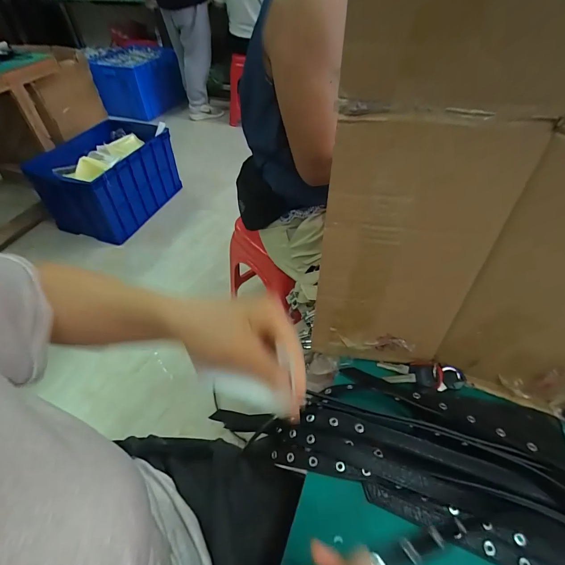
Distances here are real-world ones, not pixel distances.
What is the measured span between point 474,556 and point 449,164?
0.370 m

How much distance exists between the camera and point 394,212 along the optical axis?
0.320m

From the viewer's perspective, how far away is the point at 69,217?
1.476m

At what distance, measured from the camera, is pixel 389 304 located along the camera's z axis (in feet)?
1.311

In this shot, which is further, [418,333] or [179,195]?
[179,195]

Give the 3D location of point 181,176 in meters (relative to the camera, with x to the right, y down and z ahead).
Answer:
(-0.594, -0.623, 1.963)

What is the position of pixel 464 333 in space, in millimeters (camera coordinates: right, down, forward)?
(219, 62, 403)

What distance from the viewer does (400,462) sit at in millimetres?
364

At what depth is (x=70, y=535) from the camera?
0.187m

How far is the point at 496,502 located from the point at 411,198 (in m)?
0.315

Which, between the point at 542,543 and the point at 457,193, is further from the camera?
the point at 542,543

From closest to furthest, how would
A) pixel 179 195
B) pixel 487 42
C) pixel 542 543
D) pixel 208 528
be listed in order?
pixel 487 42 < pixel 542 543 < pixel 208 528 < pixel 179 195

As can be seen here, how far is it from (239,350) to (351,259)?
15.6cm

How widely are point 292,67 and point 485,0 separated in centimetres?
58.9

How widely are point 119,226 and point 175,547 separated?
4.556 ft

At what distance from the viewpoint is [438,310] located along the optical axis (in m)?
0.394

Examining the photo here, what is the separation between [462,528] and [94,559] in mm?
336

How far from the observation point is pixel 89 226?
149.0 centimetres

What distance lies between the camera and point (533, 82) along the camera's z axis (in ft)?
0.990

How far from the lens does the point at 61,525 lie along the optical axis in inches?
7.29

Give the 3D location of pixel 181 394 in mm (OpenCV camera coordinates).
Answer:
(-351, 391, 1166)

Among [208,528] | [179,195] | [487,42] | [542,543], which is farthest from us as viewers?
[179,195]
